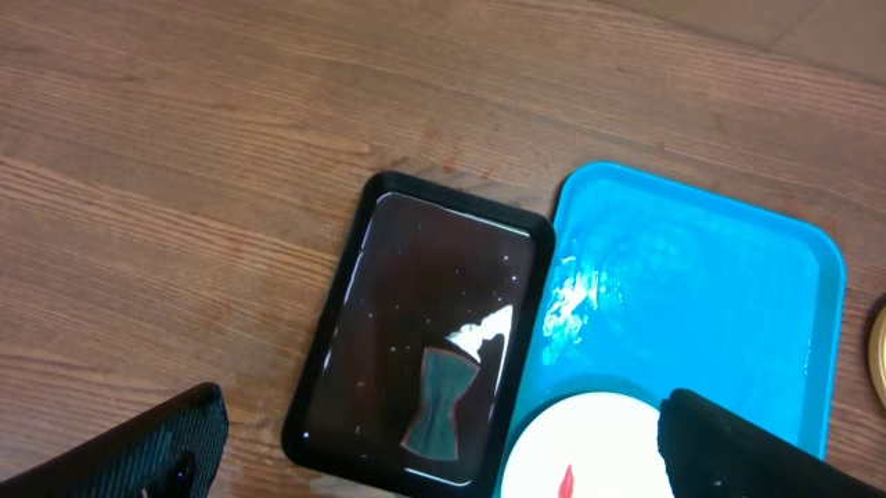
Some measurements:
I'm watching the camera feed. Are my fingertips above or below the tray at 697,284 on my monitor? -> below
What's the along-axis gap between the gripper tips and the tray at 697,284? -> 32.6 centimeters
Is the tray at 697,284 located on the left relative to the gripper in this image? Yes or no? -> no
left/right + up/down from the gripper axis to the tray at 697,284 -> 25.8 centimeters right and 16.1 centimeters down
